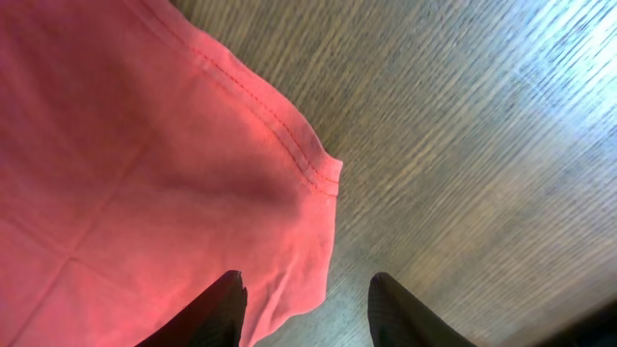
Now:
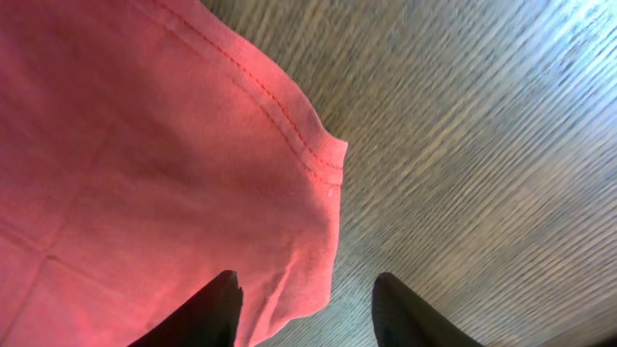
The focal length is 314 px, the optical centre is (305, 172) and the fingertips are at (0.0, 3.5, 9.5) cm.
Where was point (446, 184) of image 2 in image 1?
[423, 197]
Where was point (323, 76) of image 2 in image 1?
[323, 109]
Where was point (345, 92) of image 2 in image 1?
[341, 121]
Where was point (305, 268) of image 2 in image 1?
[304, 269]
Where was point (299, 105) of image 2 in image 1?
[304, 132]
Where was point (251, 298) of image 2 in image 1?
[254, 297]
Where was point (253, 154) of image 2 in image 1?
[264, 169]
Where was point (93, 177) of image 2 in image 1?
[122, 186]
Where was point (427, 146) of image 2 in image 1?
[406, 166]
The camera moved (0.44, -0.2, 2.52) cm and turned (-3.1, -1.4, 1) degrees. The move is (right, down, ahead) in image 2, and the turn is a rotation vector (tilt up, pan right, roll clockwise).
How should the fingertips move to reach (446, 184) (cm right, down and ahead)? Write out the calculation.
In image 1: (423, 197)
Lens distortion: small, but there's too little parallax to triangulate reliably
Depth ≈ 11.6 cm
Right of the camera = (x - centre x) × depth / focal length = (446 - 305) × 11.6 / 314 = 5.2 cm
Down from the camera = (y - centre y) × depth / focal length = (184 - 172) × 11.6 / 314 = 0.4 cm
From the fingertips = (right, down, depth) - fingertips = (5.2, 0.4, 11.6) - (0.0, 3.5, 9.5) = (5.2, -3.1, 2.1) cm
Between the fingers? no
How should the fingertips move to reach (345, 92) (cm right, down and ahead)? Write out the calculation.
In image 1: (341, 121)
Lens distortion: small
With the camera's turn undone = (341, 121) rotated by (3.1, 1.4, -1) degrees = (348, 103)
Disparity in y = 103 - 92 = 11 px
Pixels from centre = 103 - 172 = -69 px
Depth = (focal length × move down - pixels from centre × move ahead) / disparity = (314 × (-0.2) - (-69) × 2.52) / 11 = (-62.8 - (-173.88)) / 11 = 111.08 / 11 = 10.1 cm
Right of the camera = (x - centre x) × depth / focal length = (345 - 305) × 10.1 / 314 = 1.3 cm
Down from the camera = (y - centre y) × depth / focal length = (92 - 172) × 10.1 / 314 = -2.6 cm
From the fingertips = (right, down, depth) - fingertips = (1.3, -2.6, 10.1) - (0.0, 3.5, 9.5) = (1.3, -6.1, 0.6) cm
Between the fingers? no
